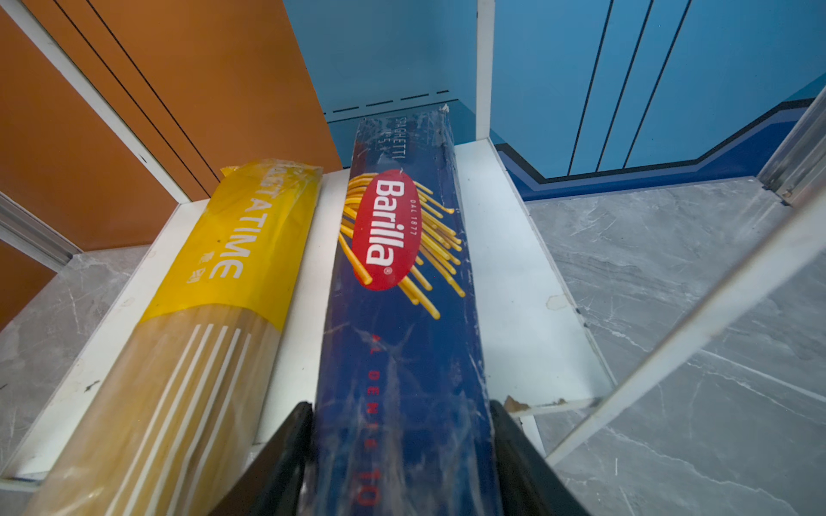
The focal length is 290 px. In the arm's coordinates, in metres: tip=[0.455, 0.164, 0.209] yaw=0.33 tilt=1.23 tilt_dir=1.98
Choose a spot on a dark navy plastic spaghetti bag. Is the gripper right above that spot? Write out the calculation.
Dark navy plastic spaghetti bag: pixel (402, 431)
Going straight down, the gripper lands at: (399, 415)
Offset right in the image ≈ 0.004 m
Offset up in the image ≈ -0.008 m
Image right, in the arm's axes = (cos(yaw), sin(yaw)) = (cos(0.33), sin(0.33)) = (0.946, 0.324)
Image up, in the arm's axes = (-sin(yaw), cos(yaw)) = (-0.324, 0.946)
Move = offset right × image right + offset up × image up = 0.004 × (0.946, 0.324) + (-0.008) × (-0.324, 0.946) = (0.006, -0.006) m
Goal = tip + move = (0.455, 0.164) + (0.006, -0.006) = (0.461, 0.158) m
Distance to move = √(0.006² + (-0.006)²) = 0.008 m
Lined up (within 0.02 m)? 0.008 < 0.02, so yes
